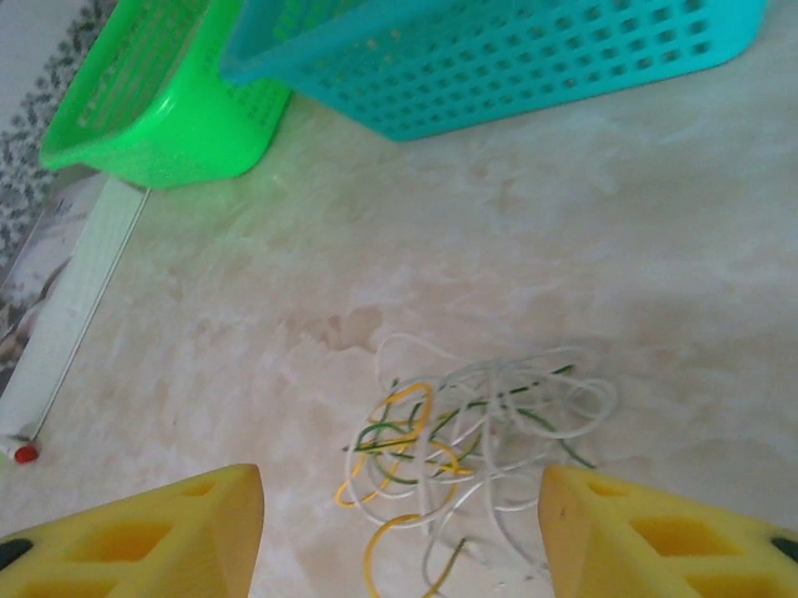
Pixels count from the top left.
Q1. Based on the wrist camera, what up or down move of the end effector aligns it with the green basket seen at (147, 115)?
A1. Up by 0.046 m

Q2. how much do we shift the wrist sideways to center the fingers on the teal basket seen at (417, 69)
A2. Right by 0.008 m

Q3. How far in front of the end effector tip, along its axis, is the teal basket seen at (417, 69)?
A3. 0.182 m

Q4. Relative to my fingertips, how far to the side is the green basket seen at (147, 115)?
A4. Left by 0.164 m

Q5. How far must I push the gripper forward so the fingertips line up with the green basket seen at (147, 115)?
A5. 0.271 m

